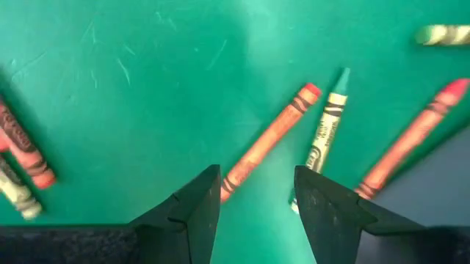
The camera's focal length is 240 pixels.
[INFO] end effector to the orange crayon at (13, 138) axial (centimeters): 1.0
[INFO] claw alignment to the orange crayon at (13, 138) (centimeters): left: 11.8 and up: 1.5
[INFO] camera depth of the yellow-green crayon at (327, 127) (centimeters): 13.2
[INFO] required lateral move for the orange-red crayon at (448, 98): right
[INFO] TCP lateral offset to the yellow-green crayon at (327, 127) (centimeters): right: 4.0
